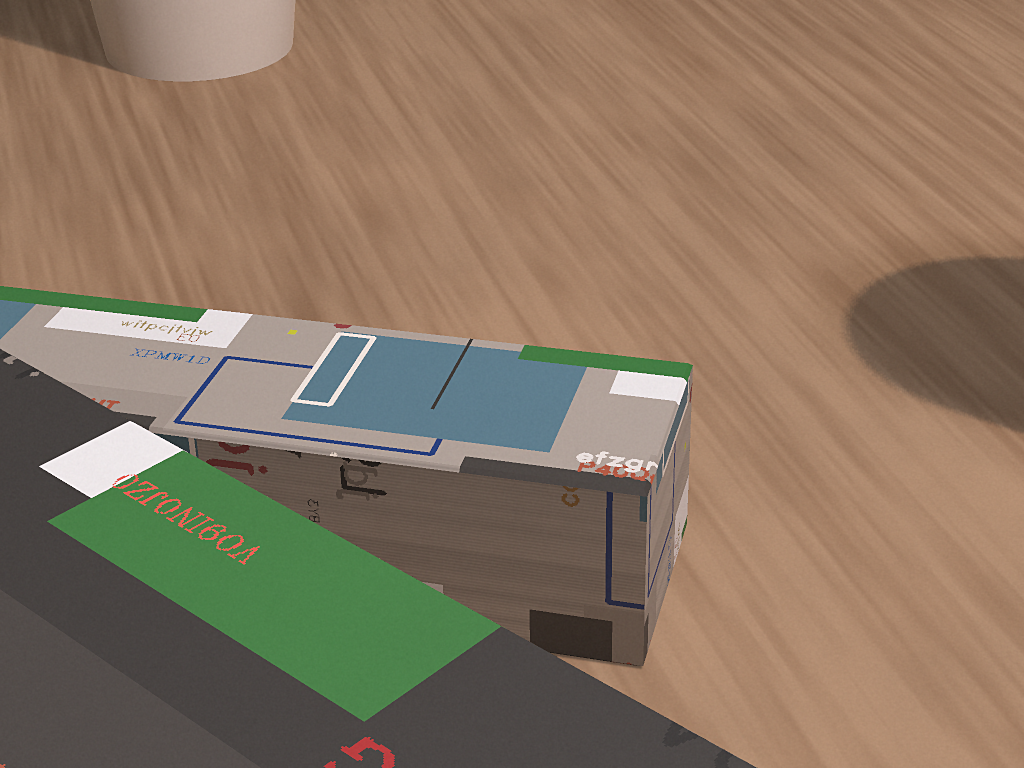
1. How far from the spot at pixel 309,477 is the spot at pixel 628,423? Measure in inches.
about 2.3 inches
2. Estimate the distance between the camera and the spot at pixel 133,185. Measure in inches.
about 20.2 inches
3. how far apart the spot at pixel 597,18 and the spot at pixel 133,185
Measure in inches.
about 7.3 inches
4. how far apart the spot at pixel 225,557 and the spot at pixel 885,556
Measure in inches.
about 7.1 inches
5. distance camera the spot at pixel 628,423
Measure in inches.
about 13.0 inches
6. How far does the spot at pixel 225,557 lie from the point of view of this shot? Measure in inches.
about 8.3 inches
